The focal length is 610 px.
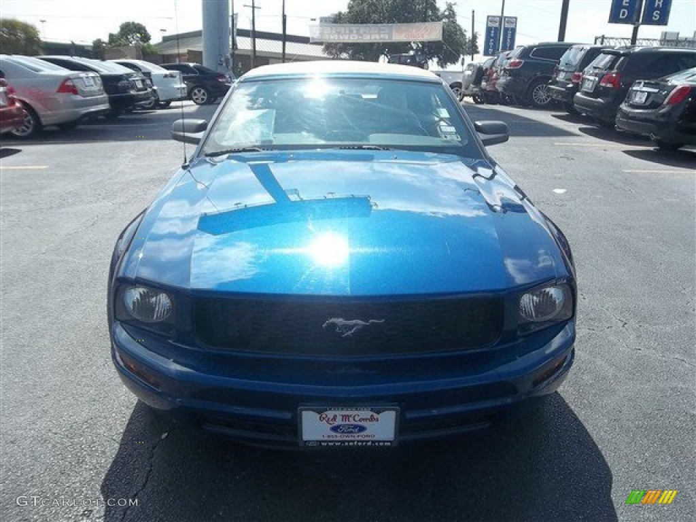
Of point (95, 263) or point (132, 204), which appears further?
point (132, 204)

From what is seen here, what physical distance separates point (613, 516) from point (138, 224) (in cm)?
221

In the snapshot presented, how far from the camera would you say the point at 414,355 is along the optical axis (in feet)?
6.96

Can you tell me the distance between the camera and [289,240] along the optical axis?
2.26m

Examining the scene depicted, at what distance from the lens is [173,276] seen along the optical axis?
2.16 meters

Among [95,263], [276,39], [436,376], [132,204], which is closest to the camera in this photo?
[436,376]

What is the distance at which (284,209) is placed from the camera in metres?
2.50

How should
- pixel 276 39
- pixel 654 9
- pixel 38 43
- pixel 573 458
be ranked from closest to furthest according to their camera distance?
1. pixel 573 458
2. pixel 654 9
3. pixel 38 43
4. pixel 276 39

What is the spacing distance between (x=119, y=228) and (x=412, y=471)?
167 inches

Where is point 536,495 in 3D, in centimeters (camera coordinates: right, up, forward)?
(72, -90, 233)

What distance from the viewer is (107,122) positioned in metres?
14.8

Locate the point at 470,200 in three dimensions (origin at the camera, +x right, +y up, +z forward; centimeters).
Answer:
(54, 27, 269)

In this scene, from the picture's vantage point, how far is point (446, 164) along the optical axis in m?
3.23

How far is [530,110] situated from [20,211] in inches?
576

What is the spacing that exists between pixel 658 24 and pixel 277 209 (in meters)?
25.2

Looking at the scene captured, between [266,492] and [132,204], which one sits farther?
[132,204]

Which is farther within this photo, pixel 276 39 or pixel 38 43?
pixel 276 39

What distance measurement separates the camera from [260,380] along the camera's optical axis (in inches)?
80.5

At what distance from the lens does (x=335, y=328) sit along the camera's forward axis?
2.07 meters

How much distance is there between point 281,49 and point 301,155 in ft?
202

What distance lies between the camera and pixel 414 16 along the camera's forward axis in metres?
59.3

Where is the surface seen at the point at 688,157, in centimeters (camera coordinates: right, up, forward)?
(564, 172, 1013)

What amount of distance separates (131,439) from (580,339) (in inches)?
100.0
